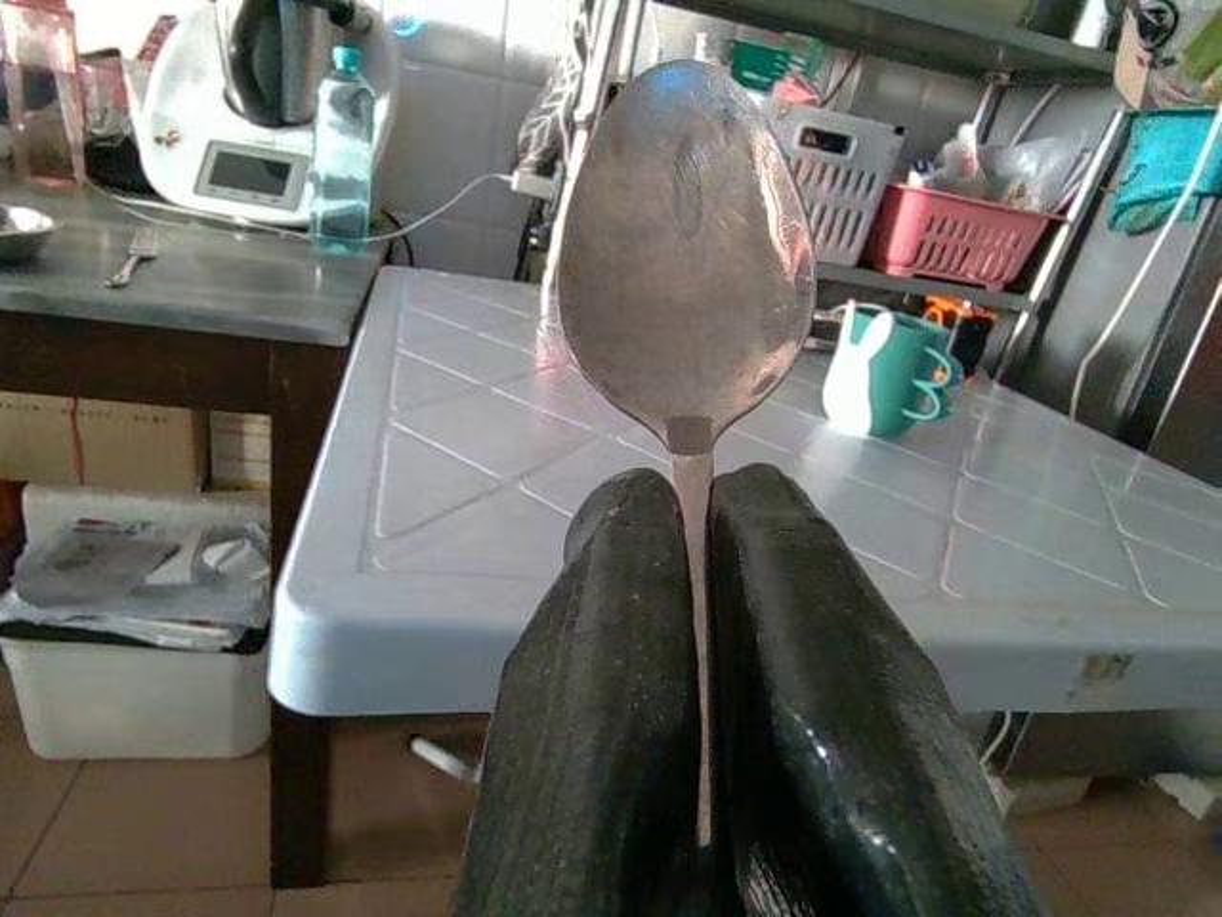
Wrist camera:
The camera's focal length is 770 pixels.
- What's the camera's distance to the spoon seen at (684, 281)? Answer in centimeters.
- I'd estimate 11.9 centimeters.
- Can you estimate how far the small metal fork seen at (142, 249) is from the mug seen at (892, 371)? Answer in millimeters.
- Around 729 millimeters.
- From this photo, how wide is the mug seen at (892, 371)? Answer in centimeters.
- Maybe 9.0 centimeters.
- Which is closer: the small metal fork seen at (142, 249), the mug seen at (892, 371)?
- Going with the mug.
